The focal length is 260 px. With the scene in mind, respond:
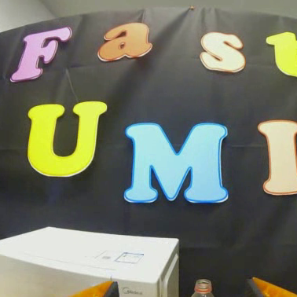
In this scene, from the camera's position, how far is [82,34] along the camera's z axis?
1096 mm

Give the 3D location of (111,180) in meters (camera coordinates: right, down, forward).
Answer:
(-0.134, 0.125, 0.882)

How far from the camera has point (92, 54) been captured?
1.05 metres

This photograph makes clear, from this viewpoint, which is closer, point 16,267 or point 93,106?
point 16,267

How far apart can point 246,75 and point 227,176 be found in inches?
18.02

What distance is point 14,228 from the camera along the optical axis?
35.65 inches

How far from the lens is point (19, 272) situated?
0.39 m

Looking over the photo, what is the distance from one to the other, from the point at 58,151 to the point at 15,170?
0.22m

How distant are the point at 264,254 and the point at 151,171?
19.94 inches

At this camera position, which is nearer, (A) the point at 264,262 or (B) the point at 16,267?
(B) the point at 16,267

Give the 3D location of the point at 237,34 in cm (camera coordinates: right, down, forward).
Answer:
(36.6, -58.7, 96.2)

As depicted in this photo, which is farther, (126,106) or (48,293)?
(126,106)

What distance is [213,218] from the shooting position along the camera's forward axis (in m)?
0.78

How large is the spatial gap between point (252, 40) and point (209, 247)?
3.168ft

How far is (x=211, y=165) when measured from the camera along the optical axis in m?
0.83

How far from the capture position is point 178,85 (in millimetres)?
928

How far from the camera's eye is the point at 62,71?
104.2 cm

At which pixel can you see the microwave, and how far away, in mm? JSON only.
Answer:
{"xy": [79, 269], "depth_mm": 373}
